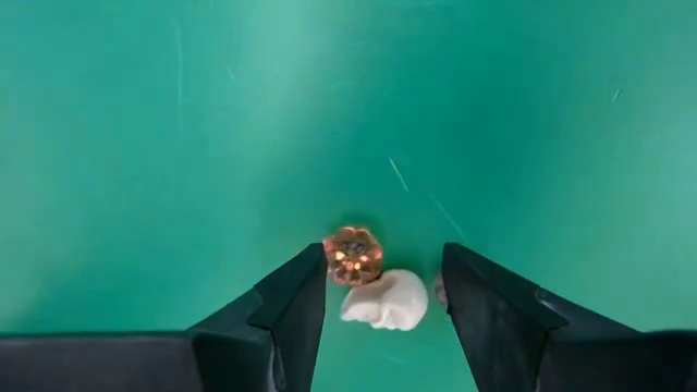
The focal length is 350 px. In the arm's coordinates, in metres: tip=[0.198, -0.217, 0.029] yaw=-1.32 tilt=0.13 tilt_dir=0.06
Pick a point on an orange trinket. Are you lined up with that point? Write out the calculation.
Orange trinket: at (351, 253)
Going straight down, the gripper lands at: (377, 234)
Offset right in the picture ≈ -0.010 m
Offset up in the picture ≈ -0.006 m
Picture right, in the arm's axes = (cos(yaw), sin(yaw)) = (cos(-1.32), sin(-1.32)) = (0.248, -0.969)
Picture up, in the arm's axes = (-sin(yaw), cos(yaw)) = (0.969, 0.248)
Move = offset right · picture right + offset up · picture up = -0.010 · (0.248, -0.969) + (-0.006) · (0.969, 0.248) = (-0.008, 0.008) m
New position = tip + move = (0.198, -0.217) + (-0.008, 0.008) = (0.190, -0.209) m
Length of the move = √((-0.008)² + 0.008²) = 0.011 m
Lined up (within 0.02 m)? 0.011 < 0.02, so yes
